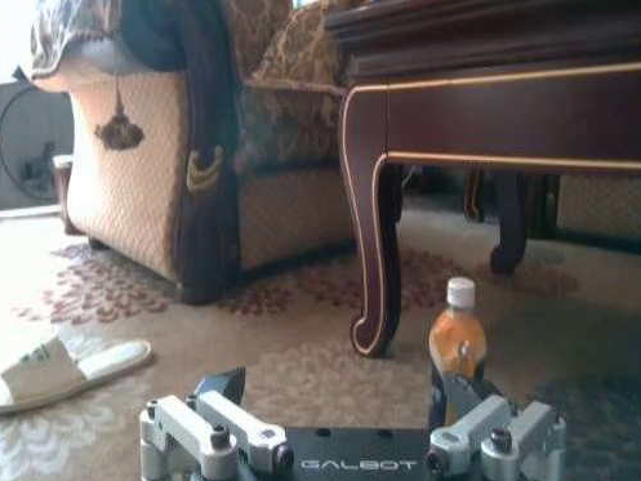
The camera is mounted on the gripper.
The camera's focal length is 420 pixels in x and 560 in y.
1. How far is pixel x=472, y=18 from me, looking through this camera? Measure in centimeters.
63.5 cm
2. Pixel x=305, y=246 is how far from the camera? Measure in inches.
53.8 in
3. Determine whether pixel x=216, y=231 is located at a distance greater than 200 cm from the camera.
no
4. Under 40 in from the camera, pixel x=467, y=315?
yes
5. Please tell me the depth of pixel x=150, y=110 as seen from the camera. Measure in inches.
43.1 in
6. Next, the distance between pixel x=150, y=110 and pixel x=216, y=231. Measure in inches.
11.4 in
